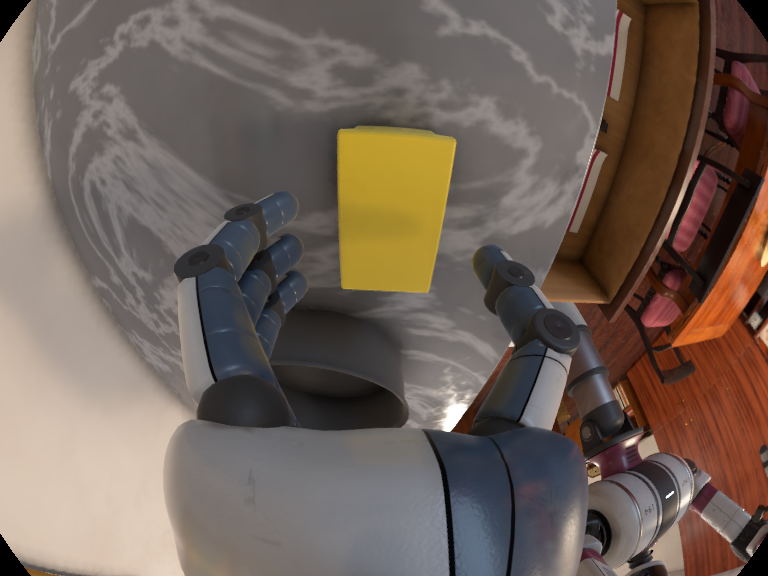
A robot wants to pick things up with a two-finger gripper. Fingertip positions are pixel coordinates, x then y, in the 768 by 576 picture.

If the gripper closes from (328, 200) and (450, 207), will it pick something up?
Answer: Yes

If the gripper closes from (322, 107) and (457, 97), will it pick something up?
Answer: No

